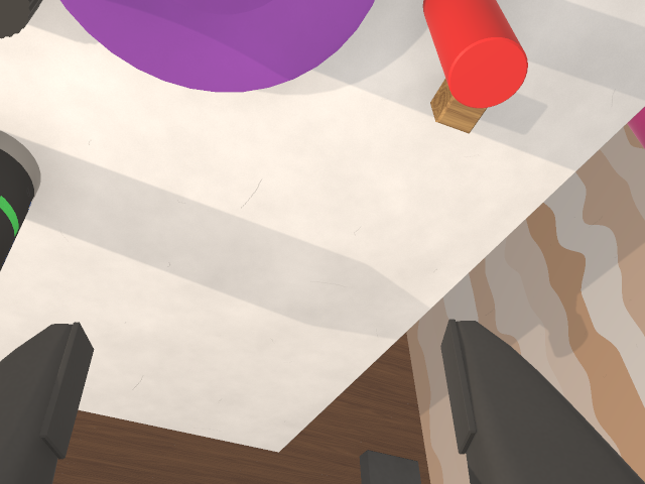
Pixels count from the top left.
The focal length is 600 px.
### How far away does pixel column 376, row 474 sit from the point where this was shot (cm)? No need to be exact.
270 centimetres.

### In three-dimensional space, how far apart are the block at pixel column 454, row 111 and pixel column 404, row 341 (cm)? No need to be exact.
188 centimetres.

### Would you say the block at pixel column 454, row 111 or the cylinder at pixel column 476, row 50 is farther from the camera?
The block.

